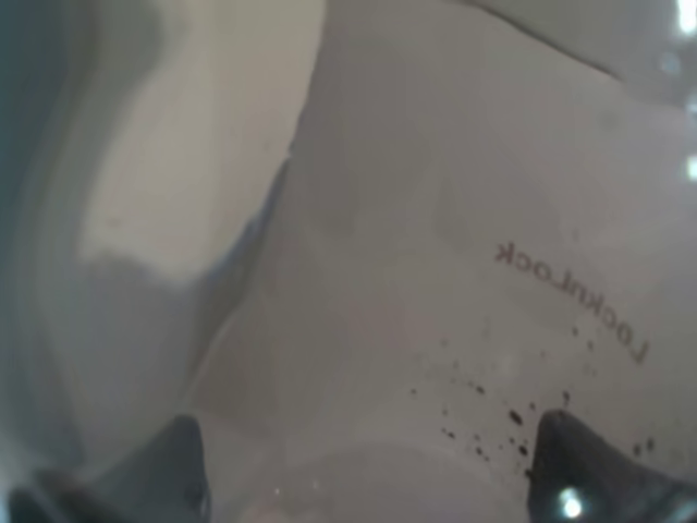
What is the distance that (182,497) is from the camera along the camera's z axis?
0.10 m

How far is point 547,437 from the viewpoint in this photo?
4.25 inches

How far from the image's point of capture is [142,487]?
89mm

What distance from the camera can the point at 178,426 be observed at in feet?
0.35

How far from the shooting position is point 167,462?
0.10 metres

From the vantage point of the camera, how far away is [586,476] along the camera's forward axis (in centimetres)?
9.3

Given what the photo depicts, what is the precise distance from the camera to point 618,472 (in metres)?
0.09

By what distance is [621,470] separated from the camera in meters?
0.09

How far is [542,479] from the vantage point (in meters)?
0.11
